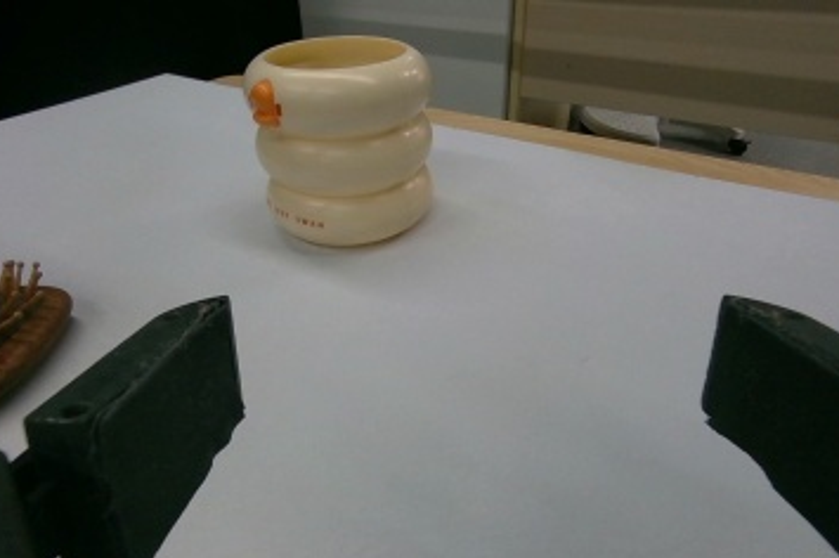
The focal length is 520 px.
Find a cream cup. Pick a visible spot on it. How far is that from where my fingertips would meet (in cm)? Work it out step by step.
Where the fingertips would meet: pixel (467, 313), depth ~ 11.2 cm
Cream cup: pixel (341, 133), depth ~ 25.7 cm
Forward = object depth - fingertip depth = 25.7 - 11.2 = 14.5 cm
Right of the fingertips ~ -5.1 cm
Down from the fingertips ~ -8.1 cm
Total distance = sqrt(forward**2 + right**2 + down**2) = sqrt(14.5**2 + (-5.1)**2 + (-8.1)**2) = 17.4 cm
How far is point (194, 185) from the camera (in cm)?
37.6
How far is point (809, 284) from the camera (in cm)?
26.4
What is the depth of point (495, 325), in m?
0.24
